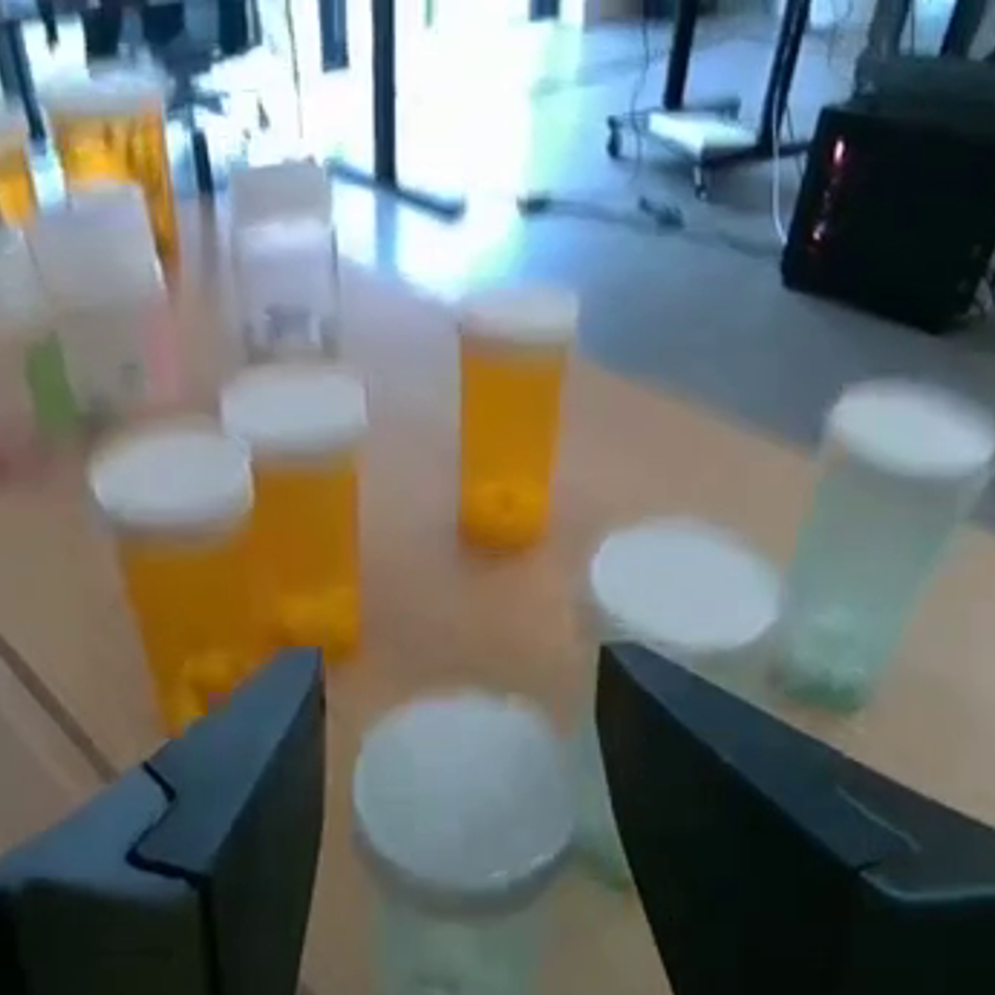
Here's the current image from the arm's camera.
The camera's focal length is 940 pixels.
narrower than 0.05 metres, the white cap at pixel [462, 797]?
Yep
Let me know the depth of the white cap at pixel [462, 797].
101 millimetres
